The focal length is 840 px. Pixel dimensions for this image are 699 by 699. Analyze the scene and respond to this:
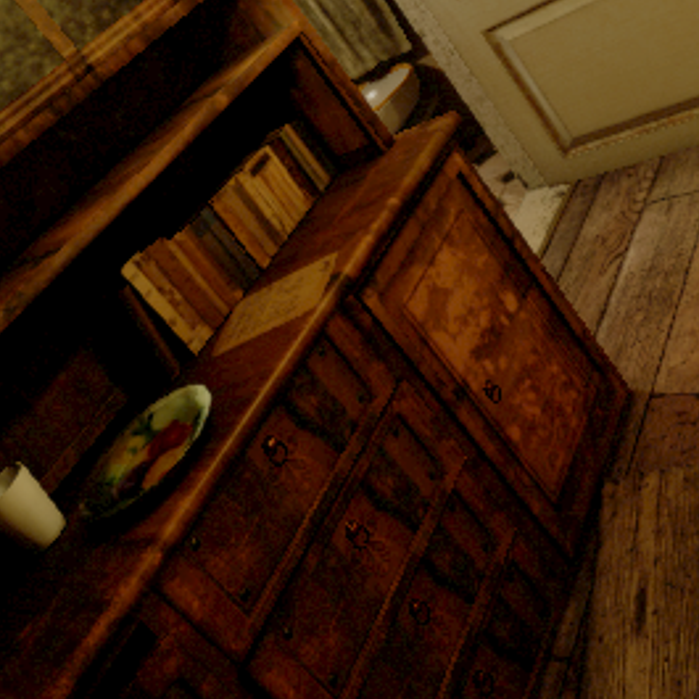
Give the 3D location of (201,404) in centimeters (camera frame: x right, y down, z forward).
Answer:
(-27, 9, 154)

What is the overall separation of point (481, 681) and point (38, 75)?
147 centimetres

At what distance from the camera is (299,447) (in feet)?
5.28

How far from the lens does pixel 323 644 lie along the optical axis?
158 cm

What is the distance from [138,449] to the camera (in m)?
1.62

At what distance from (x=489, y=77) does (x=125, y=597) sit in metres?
2.54

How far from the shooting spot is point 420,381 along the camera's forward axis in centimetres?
184

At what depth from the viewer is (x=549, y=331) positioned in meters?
2.19

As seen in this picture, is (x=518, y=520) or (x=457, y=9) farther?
(x=457, y=9)

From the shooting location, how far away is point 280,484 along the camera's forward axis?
1573mm

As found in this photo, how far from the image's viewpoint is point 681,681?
175cm

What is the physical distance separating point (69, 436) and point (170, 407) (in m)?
0.31

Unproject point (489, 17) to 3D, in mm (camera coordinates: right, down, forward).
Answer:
(520, -1244, 3010)

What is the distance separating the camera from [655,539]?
1994mm

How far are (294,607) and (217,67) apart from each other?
52.6 inches

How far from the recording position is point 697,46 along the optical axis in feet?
9.05

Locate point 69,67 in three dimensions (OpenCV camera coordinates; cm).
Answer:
(-52, -53, 148)

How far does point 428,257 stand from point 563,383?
0.54 m

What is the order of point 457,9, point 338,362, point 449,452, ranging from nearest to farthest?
point 338,362
point 449,452
point 457,9

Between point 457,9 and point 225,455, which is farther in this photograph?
point 457,9

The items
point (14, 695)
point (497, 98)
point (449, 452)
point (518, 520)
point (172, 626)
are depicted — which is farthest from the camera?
point (497, 98)

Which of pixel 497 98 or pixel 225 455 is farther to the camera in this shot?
pixel 497 98

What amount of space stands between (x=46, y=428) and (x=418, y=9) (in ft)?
7.30
